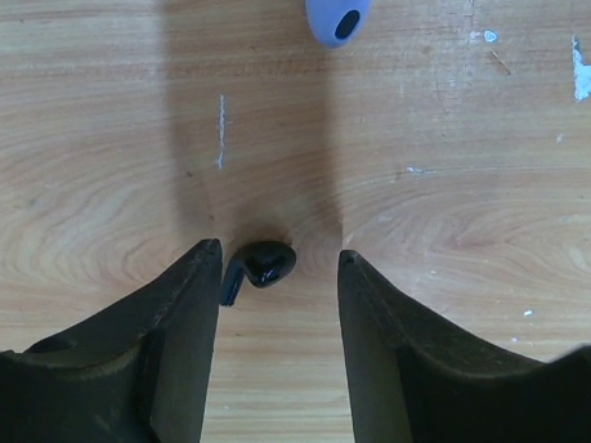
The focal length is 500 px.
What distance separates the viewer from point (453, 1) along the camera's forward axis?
0.11 m

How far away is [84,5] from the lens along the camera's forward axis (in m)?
0.11

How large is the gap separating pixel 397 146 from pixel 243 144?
0.04m

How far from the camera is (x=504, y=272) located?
0.545 feet

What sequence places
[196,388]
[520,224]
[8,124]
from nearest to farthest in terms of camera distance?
1. [196,388]
2. [8,124]
3. [520,224]

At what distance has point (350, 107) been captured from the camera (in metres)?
0.13

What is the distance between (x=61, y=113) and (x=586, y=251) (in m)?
0.16

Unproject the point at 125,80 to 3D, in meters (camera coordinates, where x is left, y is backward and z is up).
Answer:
(0.043, -0.124, 0.036)

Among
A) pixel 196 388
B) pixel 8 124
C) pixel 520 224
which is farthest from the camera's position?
pixel 520 224

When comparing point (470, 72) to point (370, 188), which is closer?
point (470, 72)

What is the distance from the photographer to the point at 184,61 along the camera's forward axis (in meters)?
0.12

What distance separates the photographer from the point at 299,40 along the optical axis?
118mm

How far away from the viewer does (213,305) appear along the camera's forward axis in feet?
0.44

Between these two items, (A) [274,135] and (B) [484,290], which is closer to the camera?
(A) [274,135]

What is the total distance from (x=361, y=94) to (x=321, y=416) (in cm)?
14.6

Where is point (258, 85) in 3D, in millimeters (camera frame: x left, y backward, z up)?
(10, -125, 34)

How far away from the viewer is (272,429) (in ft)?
0.73

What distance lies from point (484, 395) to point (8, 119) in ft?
0.44

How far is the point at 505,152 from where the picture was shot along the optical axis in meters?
0.14

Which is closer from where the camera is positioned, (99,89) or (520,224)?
(99,89)

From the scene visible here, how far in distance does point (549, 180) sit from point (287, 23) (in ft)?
0.28

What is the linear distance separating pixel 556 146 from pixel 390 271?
0.06m

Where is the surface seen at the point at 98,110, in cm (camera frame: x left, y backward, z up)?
(5.2, -12.9, 2.9)
